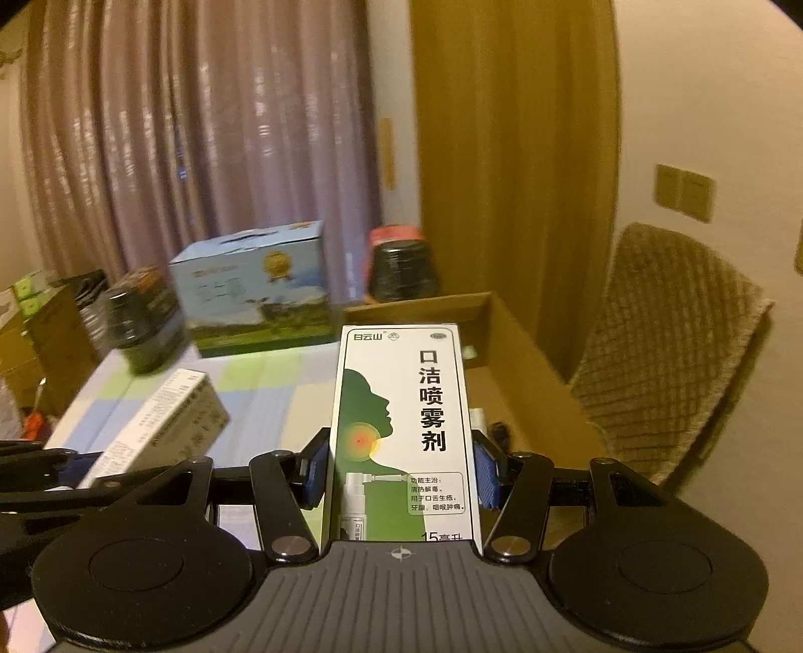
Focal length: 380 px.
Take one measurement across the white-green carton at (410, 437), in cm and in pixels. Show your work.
True span ≈ 5.0 cm
Endpoints: (330, 437), (471, 437)
Apparent span = 471 - 330 = 141 px
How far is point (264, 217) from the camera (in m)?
1.493
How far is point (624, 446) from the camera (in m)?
0.741
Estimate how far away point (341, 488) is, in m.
0.117
